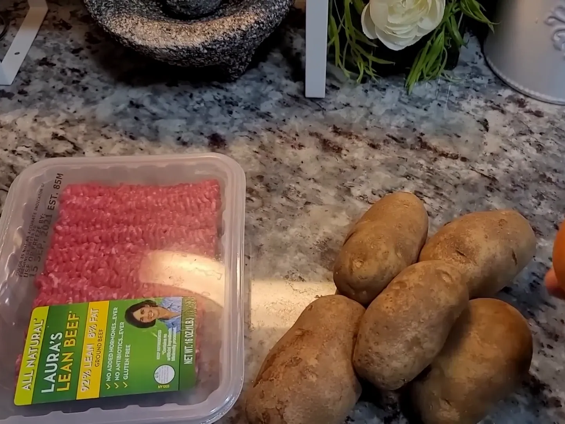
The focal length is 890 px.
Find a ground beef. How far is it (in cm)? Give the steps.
Pixel: (124, 239)
Endpoints: (34, 281), (219, 201)
Apparent size = √((219 - 34)² + (281 - 201)²) = 202 px
Actual size ≈ 15.5 cm
Depth = focal length × actual size / apparent size = 890 × 15.5 / 202 = 68.3 cm
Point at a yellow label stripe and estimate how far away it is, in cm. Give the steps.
Pixel: (92, 351)
Endpoints: (86, 398), (99, 302)
Apparent size = √((99 - 86)² + (398 - 302)²) = 97 px
Actual size ≈ 6.7 cm
Depth = focal length × actual size / apparent size = 890 × 6.7 / 97 = 61.5 cm
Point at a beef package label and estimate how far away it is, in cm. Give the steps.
Pixel: (108, 350)
Endpoints: (21, 365), (194, 335)
Apparent size = √((194 - 21)² + (365 - 335)²) = 176 px
Actual size ≈ 12.1 cm
Depth = focal length × actual size / apparent size = 890 × 12.1 / 176 = 61.2 cm
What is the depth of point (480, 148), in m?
0.789
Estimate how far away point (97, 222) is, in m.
0.688
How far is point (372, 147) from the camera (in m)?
0.786
